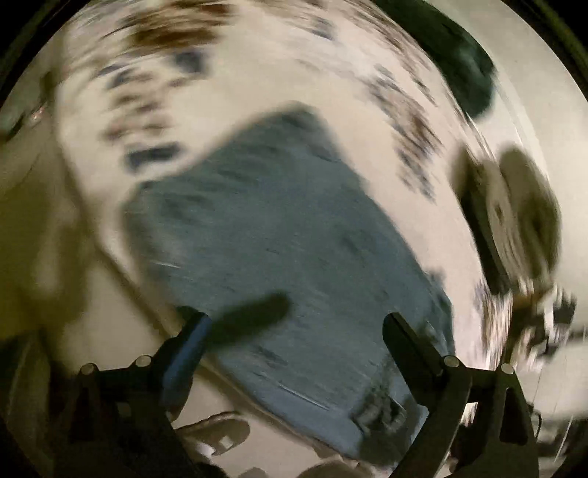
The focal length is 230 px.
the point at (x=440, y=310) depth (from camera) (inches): 10.2
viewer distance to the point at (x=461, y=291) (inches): 11.9
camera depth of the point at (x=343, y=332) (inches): 7.0
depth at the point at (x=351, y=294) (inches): 7.4
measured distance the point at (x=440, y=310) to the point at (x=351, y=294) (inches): 6.9
